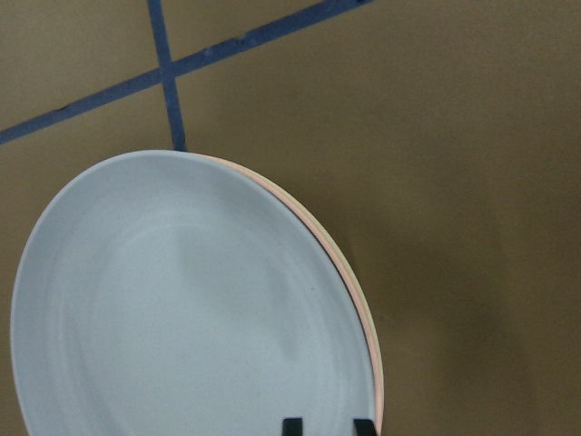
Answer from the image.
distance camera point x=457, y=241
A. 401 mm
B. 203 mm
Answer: B
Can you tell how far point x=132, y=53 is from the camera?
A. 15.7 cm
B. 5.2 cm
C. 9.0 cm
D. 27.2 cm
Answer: D
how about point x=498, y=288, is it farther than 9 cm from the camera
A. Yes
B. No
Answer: A
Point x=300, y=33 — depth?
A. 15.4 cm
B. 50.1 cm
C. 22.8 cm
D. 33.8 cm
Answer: C
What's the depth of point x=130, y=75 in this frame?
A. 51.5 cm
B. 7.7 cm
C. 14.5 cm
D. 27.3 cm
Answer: D
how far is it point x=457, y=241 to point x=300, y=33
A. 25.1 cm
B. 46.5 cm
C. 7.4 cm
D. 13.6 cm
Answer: D
